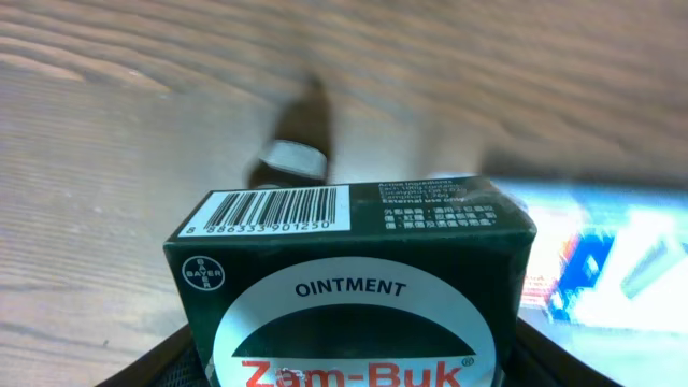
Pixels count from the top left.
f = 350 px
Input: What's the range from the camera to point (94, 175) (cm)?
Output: 27.3 cm.
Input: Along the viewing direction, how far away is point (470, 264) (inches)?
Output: 2.3 in.
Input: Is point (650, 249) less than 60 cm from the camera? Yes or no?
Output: Yes.
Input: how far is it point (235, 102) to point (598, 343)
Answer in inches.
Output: 15.4 in.
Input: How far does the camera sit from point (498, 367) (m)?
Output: 0.068 m.
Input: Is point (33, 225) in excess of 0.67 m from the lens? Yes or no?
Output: No.
